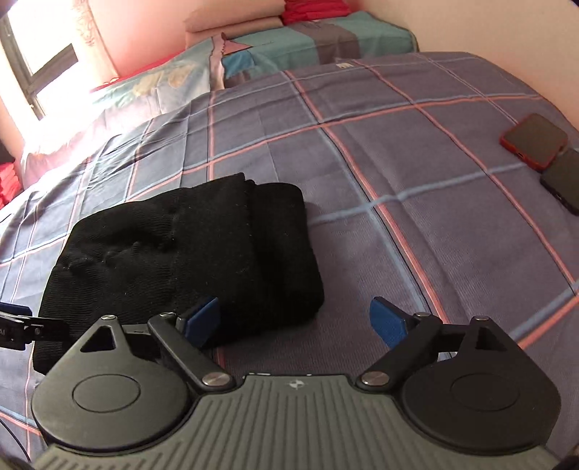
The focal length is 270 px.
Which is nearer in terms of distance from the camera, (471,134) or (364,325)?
(364,325)

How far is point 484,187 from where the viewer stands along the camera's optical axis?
8.88 inches

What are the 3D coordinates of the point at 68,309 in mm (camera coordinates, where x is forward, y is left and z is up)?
(167, 198, -65)

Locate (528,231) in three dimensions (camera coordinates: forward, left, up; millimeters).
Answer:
(183, -218, 3)

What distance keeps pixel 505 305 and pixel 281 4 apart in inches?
52.19

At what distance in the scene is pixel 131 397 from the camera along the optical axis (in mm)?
43

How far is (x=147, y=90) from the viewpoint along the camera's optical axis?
0.763m

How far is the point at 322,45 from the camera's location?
75.9cm

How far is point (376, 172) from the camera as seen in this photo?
262 mm

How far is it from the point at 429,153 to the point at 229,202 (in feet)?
0.732

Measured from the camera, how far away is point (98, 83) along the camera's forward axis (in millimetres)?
1126

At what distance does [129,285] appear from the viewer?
0.173 meters

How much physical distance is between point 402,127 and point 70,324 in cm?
41.2

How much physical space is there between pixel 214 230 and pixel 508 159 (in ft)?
1.093

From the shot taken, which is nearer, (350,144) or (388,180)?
(388,180)

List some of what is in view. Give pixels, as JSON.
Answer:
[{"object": "dark phone", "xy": [562, 179]}]

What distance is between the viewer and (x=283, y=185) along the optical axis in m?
0.234

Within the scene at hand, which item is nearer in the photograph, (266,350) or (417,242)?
(266,350)
